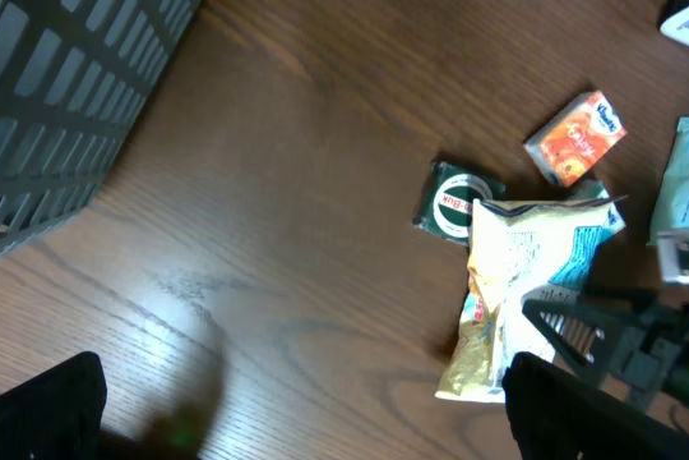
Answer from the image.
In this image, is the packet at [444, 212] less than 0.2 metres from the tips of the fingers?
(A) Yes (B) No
B
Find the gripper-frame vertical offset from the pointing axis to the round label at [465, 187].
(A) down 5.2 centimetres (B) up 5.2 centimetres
A
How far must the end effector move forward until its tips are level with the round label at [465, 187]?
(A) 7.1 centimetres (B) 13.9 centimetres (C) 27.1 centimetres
C
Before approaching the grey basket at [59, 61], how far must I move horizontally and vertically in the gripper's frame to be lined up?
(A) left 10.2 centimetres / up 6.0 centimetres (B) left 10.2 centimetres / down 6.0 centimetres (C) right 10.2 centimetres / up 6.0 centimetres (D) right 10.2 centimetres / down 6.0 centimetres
A
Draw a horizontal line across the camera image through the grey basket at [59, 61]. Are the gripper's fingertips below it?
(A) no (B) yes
B
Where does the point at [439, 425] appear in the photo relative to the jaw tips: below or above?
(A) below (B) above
A
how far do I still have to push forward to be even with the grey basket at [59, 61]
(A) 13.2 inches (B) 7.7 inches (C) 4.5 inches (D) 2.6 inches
C
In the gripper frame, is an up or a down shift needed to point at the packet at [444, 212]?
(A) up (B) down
B
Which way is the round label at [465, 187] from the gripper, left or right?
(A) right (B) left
A
